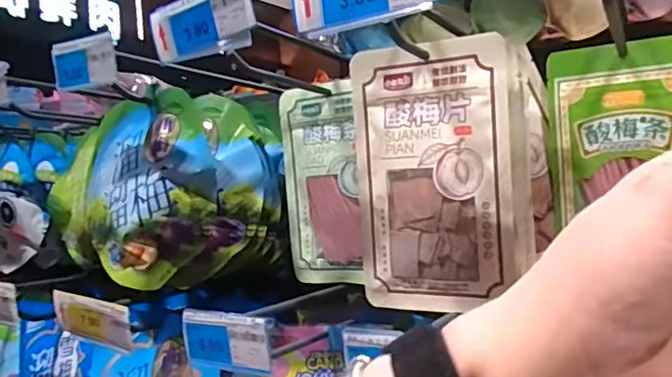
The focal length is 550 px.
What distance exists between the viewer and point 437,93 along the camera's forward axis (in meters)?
0.388

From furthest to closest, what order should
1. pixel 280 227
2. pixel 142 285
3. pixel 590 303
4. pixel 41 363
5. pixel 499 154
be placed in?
pixel 41 363, pixel 280 227, pixel 142 285, pixel 499 154, pixel 590 303

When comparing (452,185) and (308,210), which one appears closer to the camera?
(452,185)

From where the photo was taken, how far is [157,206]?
0.486 metres

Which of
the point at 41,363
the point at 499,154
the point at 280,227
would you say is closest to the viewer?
the point at 499,154

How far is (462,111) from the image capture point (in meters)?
0.380

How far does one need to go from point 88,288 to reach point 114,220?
0.796 feet

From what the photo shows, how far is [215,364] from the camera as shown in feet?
1.373

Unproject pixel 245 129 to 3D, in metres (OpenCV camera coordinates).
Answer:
(-0.088, -0.057, 0.536)

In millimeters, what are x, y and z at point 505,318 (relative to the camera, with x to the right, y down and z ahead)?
(57, 43, 184)

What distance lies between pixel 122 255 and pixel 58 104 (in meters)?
1.364

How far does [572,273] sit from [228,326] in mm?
278

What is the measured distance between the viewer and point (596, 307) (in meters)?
0.169

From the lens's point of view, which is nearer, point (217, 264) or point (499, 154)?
point (499, 154)

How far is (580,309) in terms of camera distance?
0.170 metres

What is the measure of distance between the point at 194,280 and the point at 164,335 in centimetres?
6.9

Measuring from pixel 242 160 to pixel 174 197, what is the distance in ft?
0.263

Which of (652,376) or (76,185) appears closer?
(652,376)

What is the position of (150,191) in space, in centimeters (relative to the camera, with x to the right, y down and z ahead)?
(-16.3, 0.2, 48.7)

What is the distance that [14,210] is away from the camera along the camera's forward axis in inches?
28.71

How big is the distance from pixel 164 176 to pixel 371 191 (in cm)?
19.0

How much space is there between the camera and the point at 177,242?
0.502 m

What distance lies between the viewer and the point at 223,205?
522 millimetres
